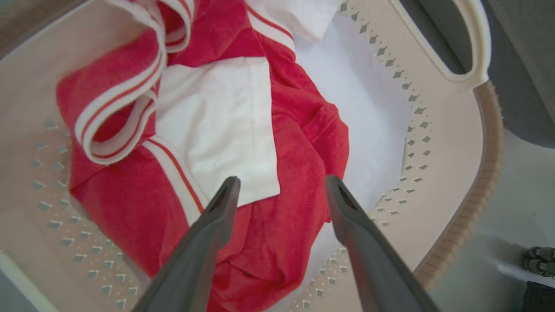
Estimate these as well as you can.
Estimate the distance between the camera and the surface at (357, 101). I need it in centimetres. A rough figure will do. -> 21 cm
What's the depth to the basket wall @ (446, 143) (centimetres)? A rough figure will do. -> 16 cm
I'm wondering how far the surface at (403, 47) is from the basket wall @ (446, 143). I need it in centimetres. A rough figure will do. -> 8 cm
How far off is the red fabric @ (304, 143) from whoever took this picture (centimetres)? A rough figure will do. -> 16 cm
